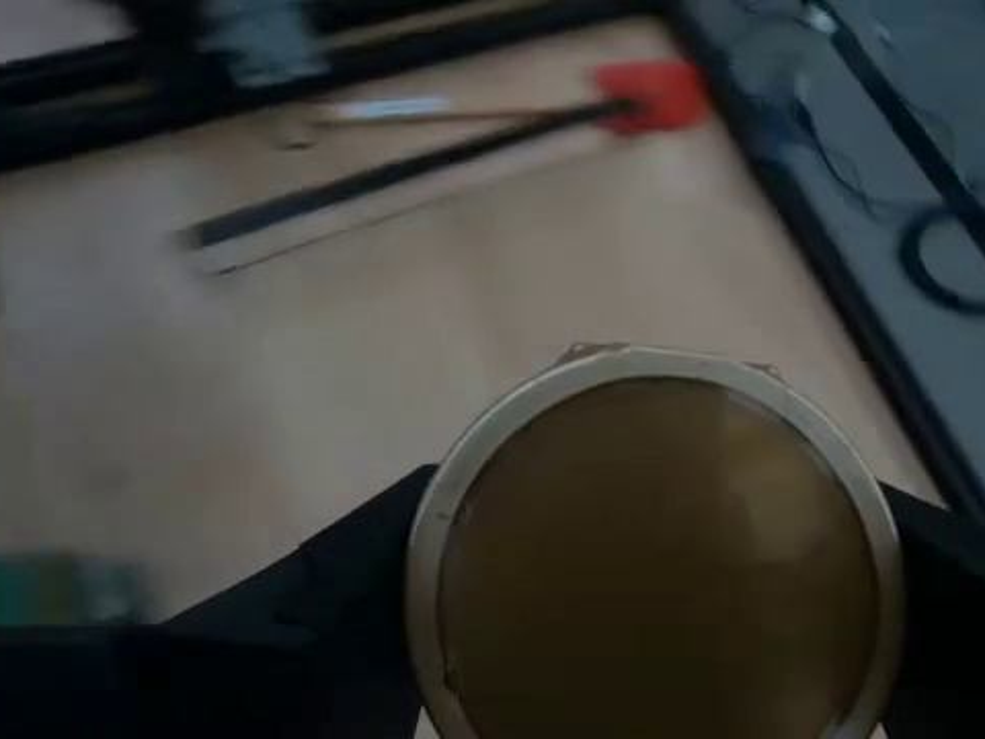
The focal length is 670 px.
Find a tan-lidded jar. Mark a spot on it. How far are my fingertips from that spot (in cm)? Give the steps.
Where the fingertips would meet: pixel (634, 485), depth ~ 10.9 cm
Tan-lidded jar: pixel (651, 553), depth ~ 7.9 cm
Ahead = object depth - fingertip depth = 7.9 - 10.9 = -3.0 cm
Right of the fingertips ~ -0.1 cm
Down from the fingertips ~ 0.3 cm
Total distance = sqrt(ahead**2 + right**2 + down**2) = sqrt((-3.0)**2 + (-0.1)**2 + 0.3**2) = 3.0 cm
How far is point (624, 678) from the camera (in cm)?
7.9
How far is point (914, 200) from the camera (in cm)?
155.3
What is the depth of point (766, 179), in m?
0.51
